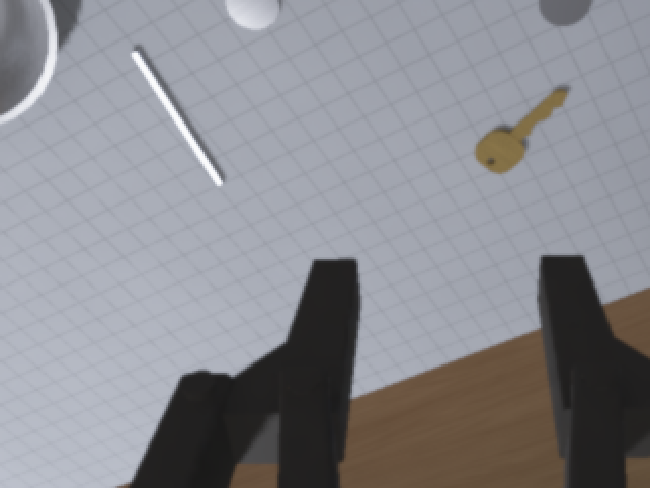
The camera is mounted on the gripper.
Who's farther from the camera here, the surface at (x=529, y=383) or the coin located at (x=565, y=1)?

The surface at (x=529, y=383) is the more distant one.

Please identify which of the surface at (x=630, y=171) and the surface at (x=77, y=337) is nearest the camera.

The surface at (x=630, y=171) is closer to the camera.

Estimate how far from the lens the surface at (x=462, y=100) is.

36 centimeters or so.

